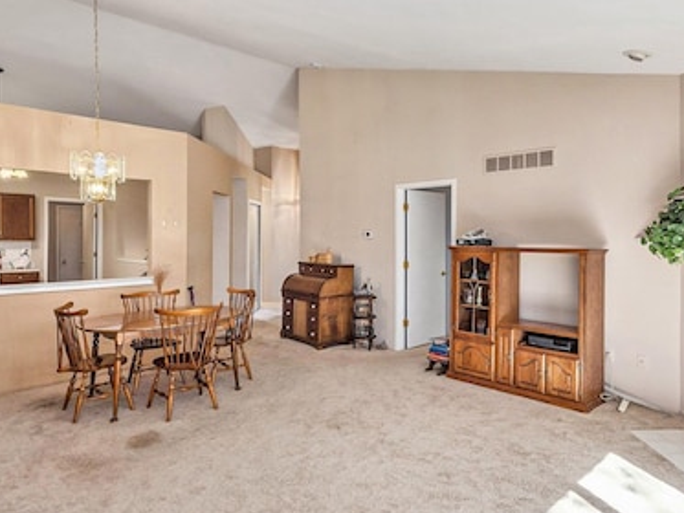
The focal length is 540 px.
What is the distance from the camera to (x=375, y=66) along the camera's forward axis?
5.99 m

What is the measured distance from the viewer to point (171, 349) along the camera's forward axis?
4.66m

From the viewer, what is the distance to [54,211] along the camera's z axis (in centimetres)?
838

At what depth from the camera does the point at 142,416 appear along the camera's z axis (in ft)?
14.6

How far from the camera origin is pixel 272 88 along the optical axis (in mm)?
7452

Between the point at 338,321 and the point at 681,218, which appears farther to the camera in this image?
the point at 338,321

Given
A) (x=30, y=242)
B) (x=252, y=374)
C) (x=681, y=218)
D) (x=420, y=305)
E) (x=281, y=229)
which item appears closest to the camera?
(x=681, y=218)

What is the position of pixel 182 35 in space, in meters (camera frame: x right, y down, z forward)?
(-1.77, -2.48, 6.06)

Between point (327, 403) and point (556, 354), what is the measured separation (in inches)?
77.5

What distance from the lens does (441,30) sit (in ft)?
12.7

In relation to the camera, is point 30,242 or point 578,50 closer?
point 578,50

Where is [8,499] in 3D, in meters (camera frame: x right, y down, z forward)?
(-1.81, 1.32, 3.16)

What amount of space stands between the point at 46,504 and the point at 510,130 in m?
4.67

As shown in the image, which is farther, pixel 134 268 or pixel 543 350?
pixel 134 268

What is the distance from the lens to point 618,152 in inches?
173

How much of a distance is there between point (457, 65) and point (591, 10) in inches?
81.0

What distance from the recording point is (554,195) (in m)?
4.87

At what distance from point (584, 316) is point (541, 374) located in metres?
0.63

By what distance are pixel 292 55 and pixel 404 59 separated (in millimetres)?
1535

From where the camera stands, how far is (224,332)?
598 centimetres

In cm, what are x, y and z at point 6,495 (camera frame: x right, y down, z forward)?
(-184, 131, 321)

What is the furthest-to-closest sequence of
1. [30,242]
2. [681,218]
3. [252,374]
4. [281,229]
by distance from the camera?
1. [281,229]
2. [30,242]
3. [252,374]
4. [681,218]

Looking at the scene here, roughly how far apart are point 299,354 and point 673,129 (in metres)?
4.45
